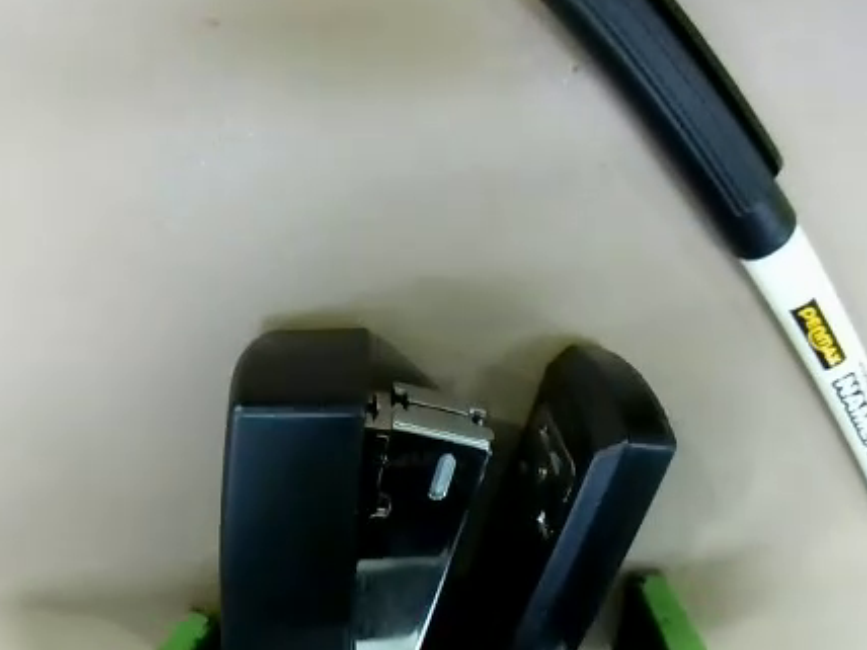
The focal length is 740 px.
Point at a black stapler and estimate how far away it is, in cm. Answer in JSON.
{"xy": [426, 551], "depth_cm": 10.1}
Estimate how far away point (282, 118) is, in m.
0.095
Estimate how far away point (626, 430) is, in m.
0.090
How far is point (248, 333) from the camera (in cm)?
10.8
